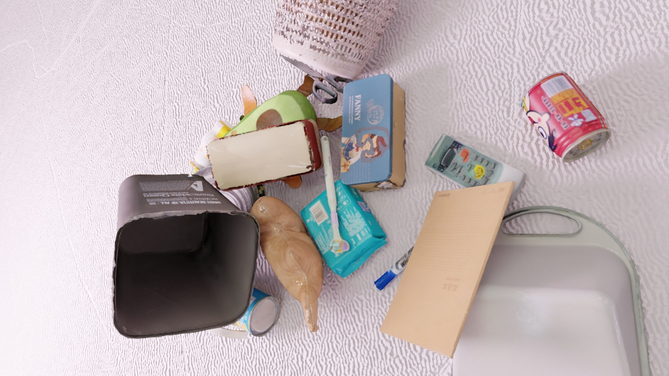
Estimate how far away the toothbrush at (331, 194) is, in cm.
72.3
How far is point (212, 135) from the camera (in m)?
0.894
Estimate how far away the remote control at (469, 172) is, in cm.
65.6
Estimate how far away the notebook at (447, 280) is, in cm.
58.9
